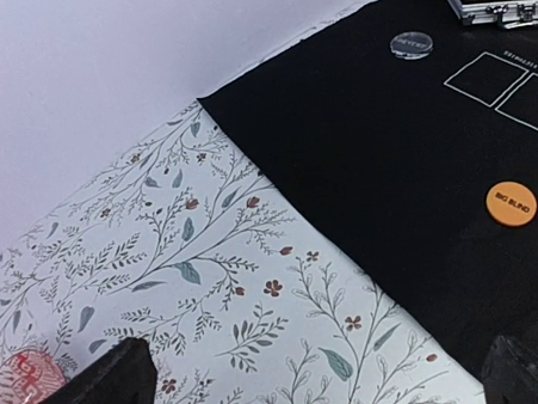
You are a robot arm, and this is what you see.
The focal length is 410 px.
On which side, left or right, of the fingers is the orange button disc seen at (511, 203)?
right

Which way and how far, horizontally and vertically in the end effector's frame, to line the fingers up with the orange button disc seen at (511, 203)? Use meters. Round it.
right: 0.18 meters, down: 0.10 meters

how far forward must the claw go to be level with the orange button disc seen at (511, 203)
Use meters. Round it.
0.23 meters

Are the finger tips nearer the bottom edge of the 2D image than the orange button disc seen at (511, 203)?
yes

